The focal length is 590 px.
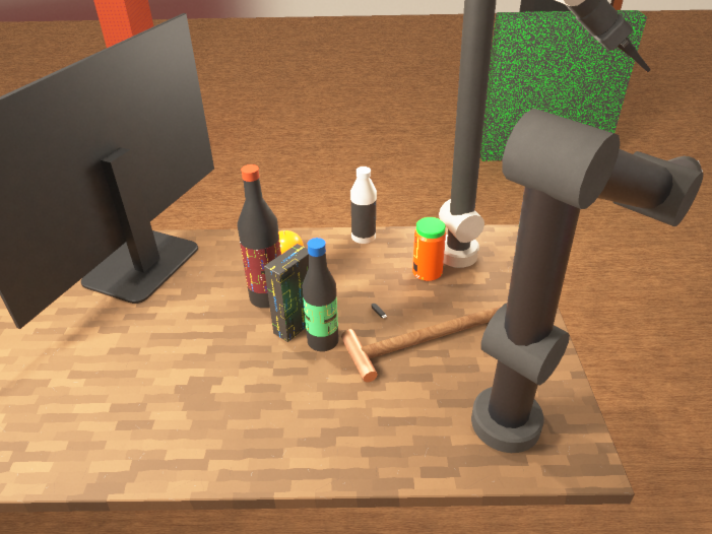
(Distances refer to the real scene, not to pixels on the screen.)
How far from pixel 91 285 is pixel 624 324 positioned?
1.814 meters

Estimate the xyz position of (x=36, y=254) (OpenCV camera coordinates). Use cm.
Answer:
(-56.0, -2.2, 103.0)

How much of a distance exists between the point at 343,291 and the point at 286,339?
0.177 m

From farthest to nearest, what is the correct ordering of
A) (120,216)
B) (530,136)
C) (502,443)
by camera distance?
1. (120,216)
2. (502,443)
3. (530,136)

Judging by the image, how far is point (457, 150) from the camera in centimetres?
113.6

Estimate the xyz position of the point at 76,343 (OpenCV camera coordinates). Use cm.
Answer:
(-53.3, 14.6, 112.7)

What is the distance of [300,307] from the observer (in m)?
1.106

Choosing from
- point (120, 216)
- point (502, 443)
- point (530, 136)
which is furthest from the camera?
point (120, 216)

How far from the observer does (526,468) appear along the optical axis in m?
0.913

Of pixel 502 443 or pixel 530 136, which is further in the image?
pixel 502 443

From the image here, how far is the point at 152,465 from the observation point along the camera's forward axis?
3.032ft

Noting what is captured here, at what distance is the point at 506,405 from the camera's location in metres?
0.900

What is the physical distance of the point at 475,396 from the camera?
1020 mm

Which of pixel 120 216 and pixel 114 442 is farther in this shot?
pixel 120 216

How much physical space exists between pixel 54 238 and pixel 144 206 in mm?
208

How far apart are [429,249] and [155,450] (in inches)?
24.53

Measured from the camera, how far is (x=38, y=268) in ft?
3.418

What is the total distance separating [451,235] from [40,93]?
814mm

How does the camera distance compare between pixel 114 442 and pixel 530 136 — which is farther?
pixel 114 442

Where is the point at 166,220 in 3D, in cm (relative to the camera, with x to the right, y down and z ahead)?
(-88.5, -21.6, 273.9)

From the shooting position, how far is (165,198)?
51.92 inches

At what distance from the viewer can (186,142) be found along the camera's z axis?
52.75 inches

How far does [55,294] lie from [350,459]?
0.626 metres
